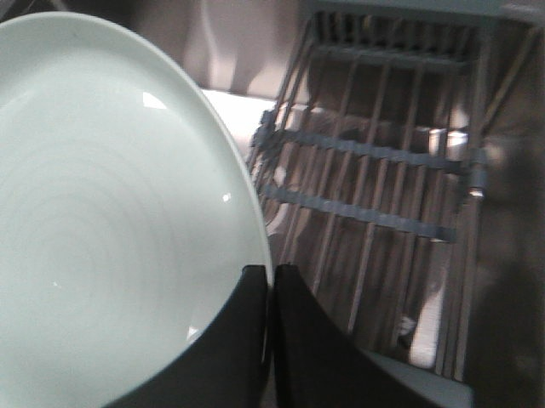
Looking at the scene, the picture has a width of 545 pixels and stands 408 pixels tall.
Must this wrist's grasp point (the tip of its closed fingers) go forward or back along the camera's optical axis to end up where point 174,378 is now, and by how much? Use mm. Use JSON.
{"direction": "back", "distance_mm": 55}

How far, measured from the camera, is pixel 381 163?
40.2cm

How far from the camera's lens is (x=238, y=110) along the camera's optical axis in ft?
2.08

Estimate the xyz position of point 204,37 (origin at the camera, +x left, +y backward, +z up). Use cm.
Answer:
(8.9, -55.7, 20.6)

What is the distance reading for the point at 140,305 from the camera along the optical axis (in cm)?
15.7

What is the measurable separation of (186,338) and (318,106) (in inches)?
13.74

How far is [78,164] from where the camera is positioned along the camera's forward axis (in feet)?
0.54

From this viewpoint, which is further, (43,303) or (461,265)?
(461,265)

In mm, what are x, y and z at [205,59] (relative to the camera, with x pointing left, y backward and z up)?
(95, -598, 190)

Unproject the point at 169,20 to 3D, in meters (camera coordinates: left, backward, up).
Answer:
(0.133, -0.551, 0.226)

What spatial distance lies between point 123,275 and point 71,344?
0.03 m

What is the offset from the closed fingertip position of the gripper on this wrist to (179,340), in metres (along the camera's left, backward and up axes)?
(0.033, -0.031, -0.022)

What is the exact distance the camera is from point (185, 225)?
0.15m

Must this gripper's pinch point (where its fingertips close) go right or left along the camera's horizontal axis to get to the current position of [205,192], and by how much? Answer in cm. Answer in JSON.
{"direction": "left", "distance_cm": 2.4}

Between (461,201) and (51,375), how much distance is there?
11.75 inches

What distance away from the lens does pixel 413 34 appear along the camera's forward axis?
0.44 metres

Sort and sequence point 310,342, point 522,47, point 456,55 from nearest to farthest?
point 310,342, point 522,47, point 456,55

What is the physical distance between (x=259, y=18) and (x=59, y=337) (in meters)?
0.43

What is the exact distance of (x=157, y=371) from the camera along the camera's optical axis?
0.497ft

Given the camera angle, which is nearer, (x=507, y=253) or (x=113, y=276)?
(x=113, y=276)

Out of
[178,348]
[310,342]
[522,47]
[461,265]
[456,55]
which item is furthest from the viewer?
[456,55]

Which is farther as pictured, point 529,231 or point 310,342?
point 529,231

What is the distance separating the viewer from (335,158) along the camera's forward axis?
0.41m

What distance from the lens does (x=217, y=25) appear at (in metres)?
0.53

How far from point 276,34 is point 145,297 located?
1.386 feet

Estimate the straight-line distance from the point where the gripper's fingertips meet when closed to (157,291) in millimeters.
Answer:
55

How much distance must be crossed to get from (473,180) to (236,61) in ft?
1.20
